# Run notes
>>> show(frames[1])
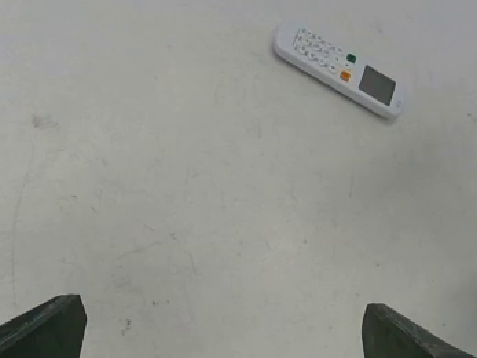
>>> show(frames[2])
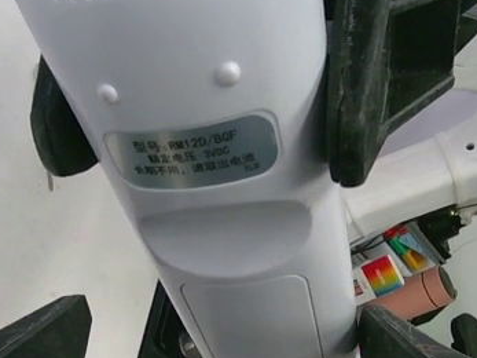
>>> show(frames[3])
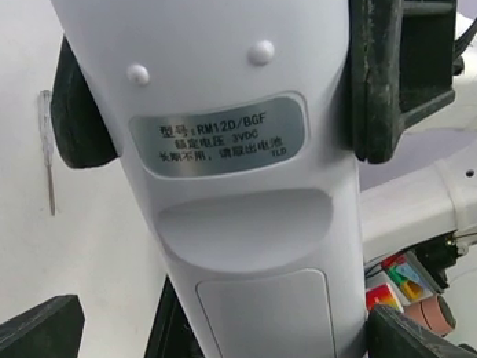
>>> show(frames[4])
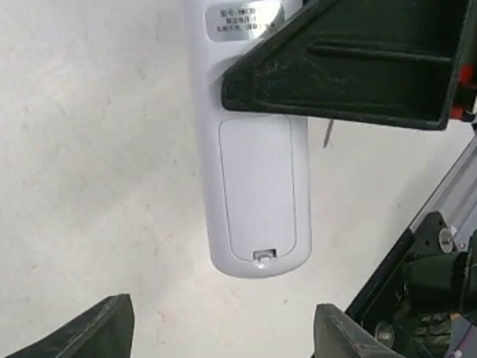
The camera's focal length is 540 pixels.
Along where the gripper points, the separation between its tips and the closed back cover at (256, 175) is 2.9 inches.
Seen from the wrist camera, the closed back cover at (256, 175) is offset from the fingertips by 0.4 inches to the right.
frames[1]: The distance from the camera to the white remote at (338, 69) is 20.5 inches.
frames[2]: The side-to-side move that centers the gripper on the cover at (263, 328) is 0.4 inches to the right.
